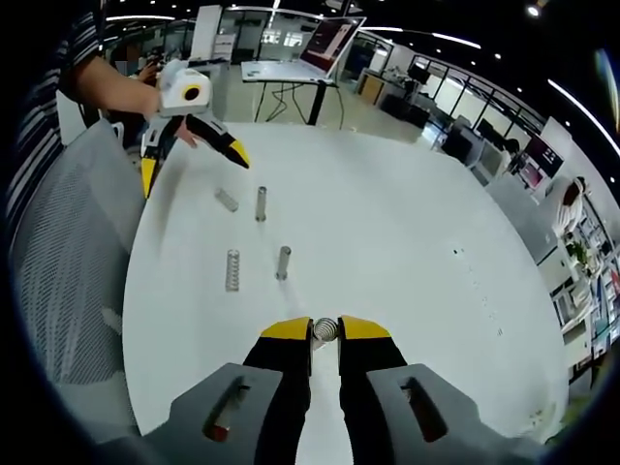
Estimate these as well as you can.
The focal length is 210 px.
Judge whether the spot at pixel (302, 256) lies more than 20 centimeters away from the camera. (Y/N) Y
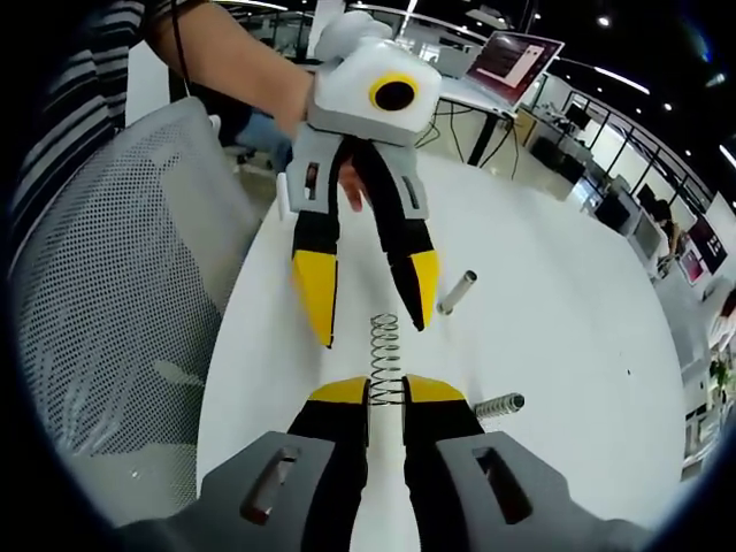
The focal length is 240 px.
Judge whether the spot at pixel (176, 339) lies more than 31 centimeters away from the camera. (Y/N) N
